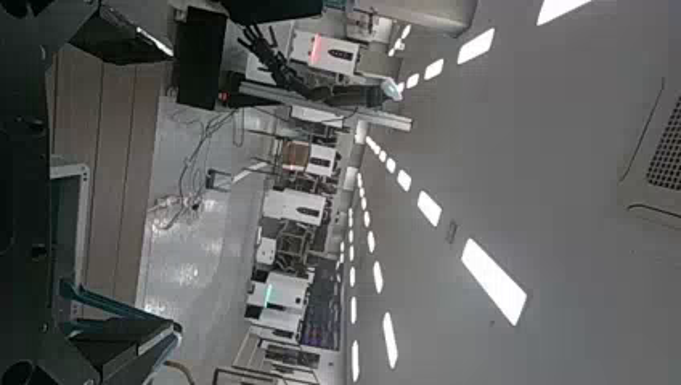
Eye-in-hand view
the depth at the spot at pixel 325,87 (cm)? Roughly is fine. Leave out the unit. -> 213
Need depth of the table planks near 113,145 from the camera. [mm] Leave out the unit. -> 600
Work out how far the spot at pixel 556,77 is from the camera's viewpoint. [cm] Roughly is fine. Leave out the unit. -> 280
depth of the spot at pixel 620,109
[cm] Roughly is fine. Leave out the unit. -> 211
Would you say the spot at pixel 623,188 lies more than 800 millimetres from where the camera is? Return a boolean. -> true
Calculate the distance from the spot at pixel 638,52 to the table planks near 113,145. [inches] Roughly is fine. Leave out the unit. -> 108
